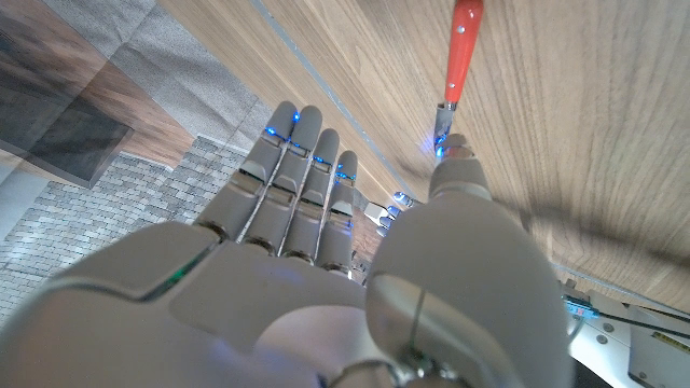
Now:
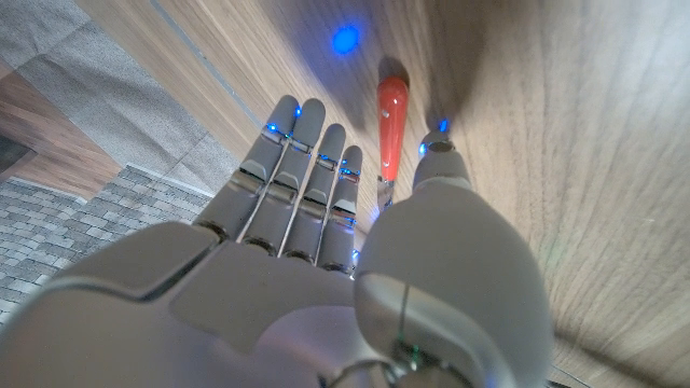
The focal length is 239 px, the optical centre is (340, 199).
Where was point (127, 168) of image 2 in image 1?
[198, 138]
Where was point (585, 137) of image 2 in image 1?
[659, 10]
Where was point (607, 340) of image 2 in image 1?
[670, 235]
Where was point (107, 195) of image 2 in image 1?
[186, 163]
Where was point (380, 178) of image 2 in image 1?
[441, 105]
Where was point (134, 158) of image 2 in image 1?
[202, 129]
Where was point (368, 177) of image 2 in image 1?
[427, 108]
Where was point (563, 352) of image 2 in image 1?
[620, 264]
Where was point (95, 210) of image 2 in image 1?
[179, 177]
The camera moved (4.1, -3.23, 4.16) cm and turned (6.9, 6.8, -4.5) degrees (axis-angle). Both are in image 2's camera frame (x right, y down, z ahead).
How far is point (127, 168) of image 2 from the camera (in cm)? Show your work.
Same point in image 1: (198, 138)
Lens distortion: small
Corrected for the turn = (198, 138) rotated by (-6.9, -6.8, 4.5) degrees = (166, 152)
Shift in x = 166 - 127 = 39 px
Pixels from centre = 166 - 340 = -174 px
Depth = (focal length · move right - pixels from centre · move ahead) / shift = (239 · 4.1 - (-174) · 4.16) / 39 = (979.9 - (-723.84)) / 39 = 1703.74 / 39 = 43.7 cm
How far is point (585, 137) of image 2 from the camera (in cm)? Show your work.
Same point in image 1: (659, 10)
Lens distortion: small, but non-square pixels can throw off triangulation
Estimated depth ≈ 9.8 cm
